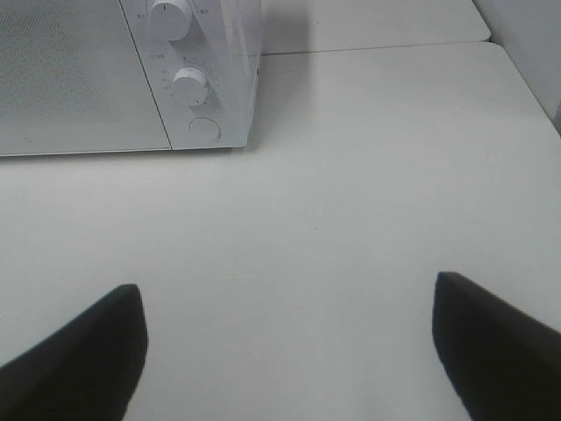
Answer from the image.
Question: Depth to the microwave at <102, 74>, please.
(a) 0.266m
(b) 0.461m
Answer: (b) 0.461m

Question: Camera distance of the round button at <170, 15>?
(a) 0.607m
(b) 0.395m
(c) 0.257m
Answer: (b) 0.395m

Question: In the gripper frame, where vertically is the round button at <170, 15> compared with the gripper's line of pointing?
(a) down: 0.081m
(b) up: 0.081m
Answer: (b) up: 0.081m

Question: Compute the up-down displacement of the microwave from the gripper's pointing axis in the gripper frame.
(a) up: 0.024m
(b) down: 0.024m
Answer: (a) up: 0.024m

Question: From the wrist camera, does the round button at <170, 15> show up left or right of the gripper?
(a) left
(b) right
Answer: (a) left

